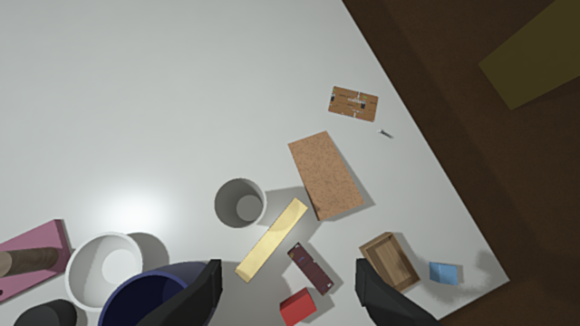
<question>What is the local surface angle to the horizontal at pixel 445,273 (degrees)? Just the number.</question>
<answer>0</answer>
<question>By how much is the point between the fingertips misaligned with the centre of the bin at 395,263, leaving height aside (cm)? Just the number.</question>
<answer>15.8</answer>
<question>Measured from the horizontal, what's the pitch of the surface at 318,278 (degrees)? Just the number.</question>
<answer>0</answer>
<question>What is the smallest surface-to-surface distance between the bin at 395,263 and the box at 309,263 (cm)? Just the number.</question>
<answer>6.1</answer>
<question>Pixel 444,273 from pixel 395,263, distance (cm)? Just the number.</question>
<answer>6.5</answer>
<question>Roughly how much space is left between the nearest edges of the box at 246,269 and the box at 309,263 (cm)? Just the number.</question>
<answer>1.9</answer>
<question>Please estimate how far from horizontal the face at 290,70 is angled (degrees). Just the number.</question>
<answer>0</answer>
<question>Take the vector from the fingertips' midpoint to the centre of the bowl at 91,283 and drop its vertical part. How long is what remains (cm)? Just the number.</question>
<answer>25.0</answer>
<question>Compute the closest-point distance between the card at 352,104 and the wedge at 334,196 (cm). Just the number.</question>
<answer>3.7</answer>
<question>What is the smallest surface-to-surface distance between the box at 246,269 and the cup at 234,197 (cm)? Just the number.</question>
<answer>1.8</answer>
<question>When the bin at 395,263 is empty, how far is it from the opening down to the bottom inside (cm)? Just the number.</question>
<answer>2.4</answer>
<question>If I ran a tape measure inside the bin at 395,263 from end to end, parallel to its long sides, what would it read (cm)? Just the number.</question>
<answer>7.2</answer>
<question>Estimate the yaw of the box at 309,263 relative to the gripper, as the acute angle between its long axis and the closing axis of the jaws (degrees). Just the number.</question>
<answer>49</answer>
